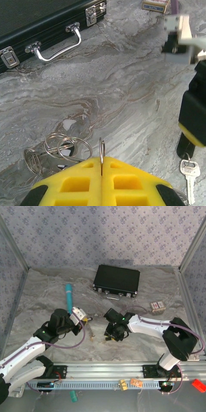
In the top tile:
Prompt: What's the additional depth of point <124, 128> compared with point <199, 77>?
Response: 10.3 centimetres

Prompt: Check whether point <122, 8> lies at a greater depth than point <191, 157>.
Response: yes

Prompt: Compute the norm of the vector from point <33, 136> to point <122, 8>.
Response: 38.5 centimetres

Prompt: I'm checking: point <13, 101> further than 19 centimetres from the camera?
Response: yes

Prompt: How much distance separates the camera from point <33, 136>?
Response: 26.5 centimetres

